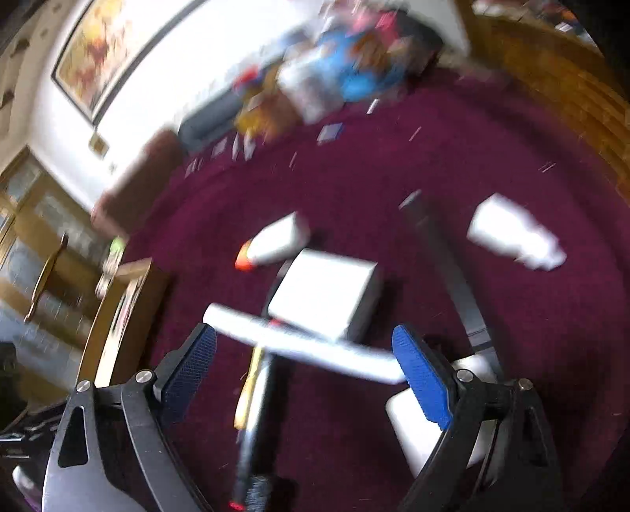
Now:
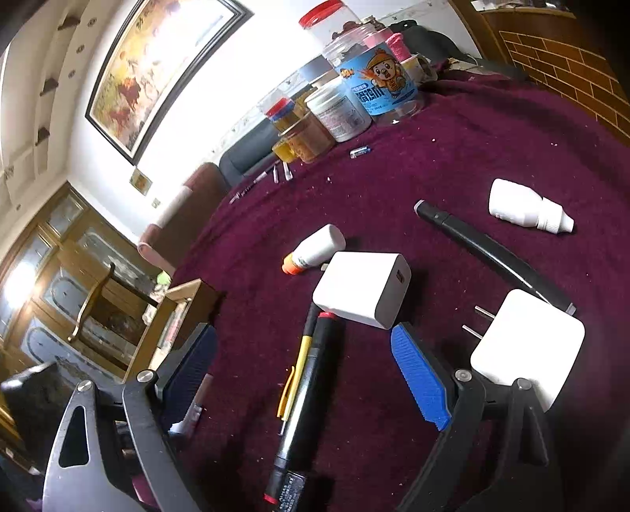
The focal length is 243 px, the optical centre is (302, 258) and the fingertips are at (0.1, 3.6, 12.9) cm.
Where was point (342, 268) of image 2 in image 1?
[307, 274]
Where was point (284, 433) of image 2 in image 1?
[241, 441]
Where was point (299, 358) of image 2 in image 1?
[252, 364]
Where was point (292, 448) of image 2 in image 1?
[252, 456]
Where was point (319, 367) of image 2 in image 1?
[277, 377]
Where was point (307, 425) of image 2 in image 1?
[266, 434]
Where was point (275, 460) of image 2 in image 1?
[236, 468]
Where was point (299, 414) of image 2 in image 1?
[257, 423]
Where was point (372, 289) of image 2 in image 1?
[343, 303]
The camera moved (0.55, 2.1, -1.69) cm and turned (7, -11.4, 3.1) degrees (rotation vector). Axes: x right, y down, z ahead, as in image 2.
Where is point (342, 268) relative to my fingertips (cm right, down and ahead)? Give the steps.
Same point in image 1: (307, 274)
Lens distortion: small
With the camera's turn undone = (307, 274) rotated by (-7, 11.4, -3.1) degrees = (358, 303)
Disparity in y = 303 - 268 = 35 px
Pixels from centre = 303 - 258 = 45 px
Depth = (focal length * move down - pixels from centre * move ahead) / disparity = (243 * 2.1 - 45 * (-1.69)) / 35 = (510.3 - (-76.05)) / 35 = 586.35 / 35 = 16.8 cm
Right of the camera = (x - centre x) * depth / focal length = (342 - 302) * 16.8 / 243 = 2.8 cm
Down from the camera = (y - centre y) * depth / focal length = (268 - 258) * 16.8 / 243 = 0.7 cm
From the fingertips = (right, down, depth) - fingertips = (2.8, 0.7, 16.8) - (0.1, 3.6, 12.9) = (2.7, -2.9, 3.9) cm
Between the fingers? no
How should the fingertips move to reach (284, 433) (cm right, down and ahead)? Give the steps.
Same point in image 1: (241, 441)
Lens distortion: too large to triangulate
Estimated depth ≈ 12.8 cm
Right of the camera ≈ -1.2 cm
Down from the camera ≈ 11.4 cm
From the fingertips = (right, down, depth) - fingertips = (-1.2, 11.4, 12.8) - (0.1, 3.6, 12.9) = (-1.3, 7.8, -0.1) cm
Between the fingers? no
